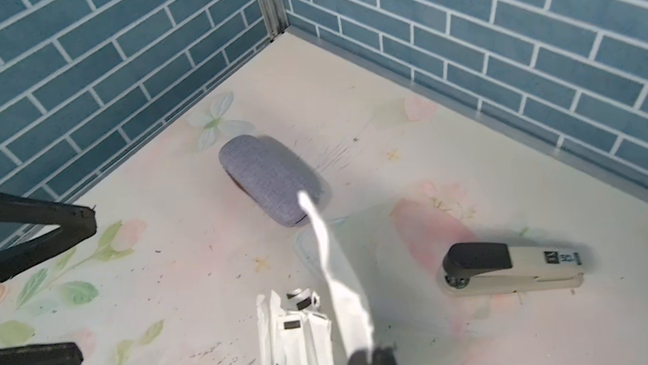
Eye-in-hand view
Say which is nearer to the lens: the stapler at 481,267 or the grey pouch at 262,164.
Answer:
The stapler
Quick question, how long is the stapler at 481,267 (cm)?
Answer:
Approximately 15.1 cm
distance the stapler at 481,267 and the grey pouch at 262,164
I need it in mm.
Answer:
Approximately 298 mm
